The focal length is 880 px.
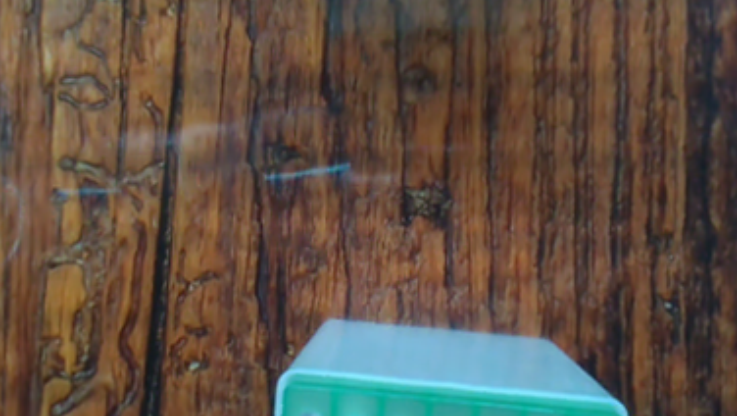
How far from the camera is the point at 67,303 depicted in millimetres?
454

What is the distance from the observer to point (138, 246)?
45.1 cm

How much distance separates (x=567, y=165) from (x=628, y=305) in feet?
0.248

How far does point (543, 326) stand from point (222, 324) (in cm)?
16.3

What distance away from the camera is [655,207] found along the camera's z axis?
43.9 cm

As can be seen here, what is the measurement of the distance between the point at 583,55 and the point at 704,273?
0.404ft

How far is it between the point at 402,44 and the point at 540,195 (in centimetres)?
10.1

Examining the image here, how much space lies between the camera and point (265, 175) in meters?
0.446

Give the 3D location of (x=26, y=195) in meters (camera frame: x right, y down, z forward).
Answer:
(-0.174, -0.006, 0.451)

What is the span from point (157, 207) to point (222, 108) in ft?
0.196

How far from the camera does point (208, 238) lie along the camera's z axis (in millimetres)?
449

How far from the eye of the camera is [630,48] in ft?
1.429

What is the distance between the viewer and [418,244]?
1.460 ft

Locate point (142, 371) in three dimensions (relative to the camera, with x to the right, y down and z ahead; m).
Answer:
(-0.116, 0.084, 0.454)

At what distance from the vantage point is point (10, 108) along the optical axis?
450mm

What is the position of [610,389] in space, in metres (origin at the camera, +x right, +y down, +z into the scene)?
(0.121, 0.091, 0.444)

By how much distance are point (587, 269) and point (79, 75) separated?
0.273 metres

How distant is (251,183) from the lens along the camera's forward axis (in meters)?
0.447
